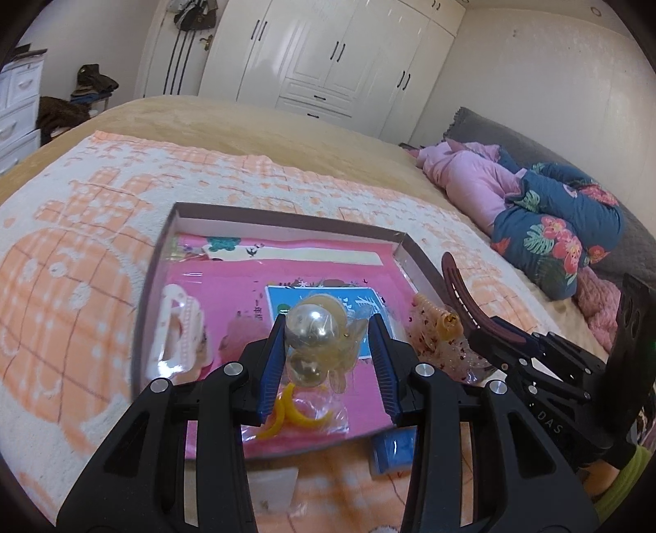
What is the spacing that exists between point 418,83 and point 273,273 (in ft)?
9.701

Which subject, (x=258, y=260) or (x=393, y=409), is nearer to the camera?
(x=393, y=409)

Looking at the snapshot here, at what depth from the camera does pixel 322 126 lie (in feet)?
3.982

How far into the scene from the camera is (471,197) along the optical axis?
2.484 feet

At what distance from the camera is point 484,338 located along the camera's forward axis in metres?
0.151

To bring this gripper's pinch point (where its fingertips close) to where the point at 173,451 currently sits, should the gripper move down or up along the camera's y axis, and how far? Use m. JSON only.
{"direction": "down", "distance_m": 0.019}

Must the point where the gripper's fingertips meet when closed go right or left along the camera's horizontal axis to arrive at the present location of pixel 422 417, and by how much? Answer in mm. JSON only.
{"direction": "right", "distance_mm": 28}

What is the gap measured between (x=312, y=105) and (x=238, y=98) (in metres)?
0.739

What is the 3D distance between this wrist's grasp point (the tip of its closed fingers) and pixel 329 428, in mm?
78

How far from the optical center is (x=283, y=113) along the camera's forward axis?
121.1 cm

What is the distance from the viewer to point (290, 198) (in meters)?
0.381

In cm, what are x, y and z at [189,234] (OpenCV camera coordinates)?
(-14.7, -2.8, 24.1)

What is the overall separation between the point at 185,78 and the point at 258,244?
303.5cm

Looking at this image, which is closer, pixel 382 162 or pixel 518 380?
pixel 518 380

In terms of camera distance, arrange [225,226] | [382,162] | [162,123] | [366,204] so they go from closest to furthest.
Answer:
[225,226] → [366,204] → [162,123] → [382,162]

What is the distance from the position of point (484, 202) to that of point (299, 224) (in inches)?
28.36

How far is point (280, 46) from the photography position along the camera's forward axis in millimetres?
1699

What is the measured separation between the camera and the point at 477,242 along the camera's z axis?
0.596 m

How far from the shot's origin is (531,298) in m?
0.447

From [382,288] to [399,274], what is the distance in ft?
0.183

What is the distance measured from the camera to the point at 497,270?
1.587 ft

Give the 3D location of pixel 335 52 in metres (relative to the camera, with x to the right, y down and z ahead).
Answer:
(0.081, -2.029, 1.837)

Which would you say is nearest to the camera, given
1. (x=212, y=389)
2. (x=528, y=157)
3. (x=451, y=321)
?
(x=212, y=389)

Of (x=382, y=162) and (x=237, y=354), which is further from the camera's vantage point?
(x=382, y=162)

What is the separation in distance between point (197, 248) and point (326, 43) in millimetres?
2579

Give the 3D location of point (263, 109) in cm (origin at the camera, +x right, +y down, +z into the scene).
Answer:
(-34.8, -82.1, 116.1)

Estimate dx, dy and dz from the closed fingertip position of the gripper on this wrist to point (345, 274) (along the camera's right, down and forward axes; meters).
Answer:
(0.021, -0.020, 0.156)
